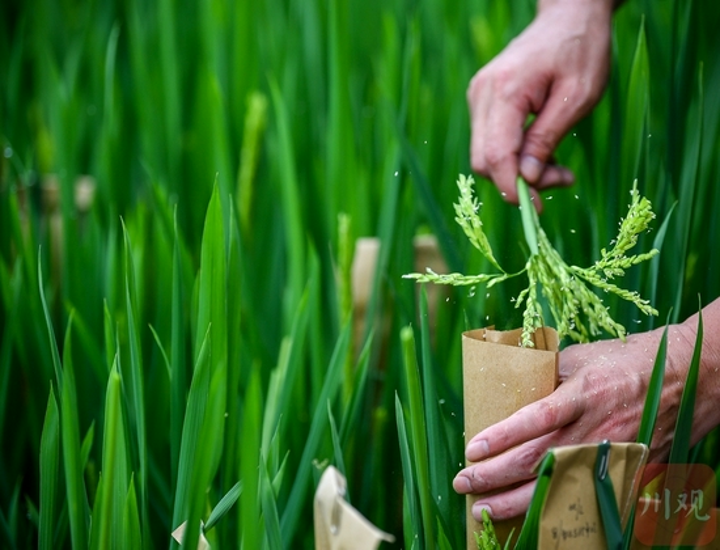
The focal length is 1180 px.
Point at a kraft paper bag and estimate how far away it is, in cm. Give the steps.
Location: (502, 390)
Edges: (475, 548), (515, 330)
Size in pixels = √((515 - 475)² + (548 - 330)²) = 222 px
Real size ≈ 15.0 cm
Distance = focal length · real size / size in pixels = 1180 · 15.0 / 222 = 79.7 cm
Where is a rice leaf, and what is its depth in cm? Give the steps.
Location: (135, 376)
Edges: (125, 224), (148, 525)
Size in pixels = √((148 - 125)² + (525 - 224)²) = 302 px
Real size ≈ 22.7 cm
Distance = focal length · real size / size in pixels = 1180 · 22.7 / 302 = 88.7 cm
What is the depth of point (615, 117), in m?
1.053
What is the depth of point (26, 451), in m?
1.170
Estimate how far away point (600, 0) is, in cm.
106.9
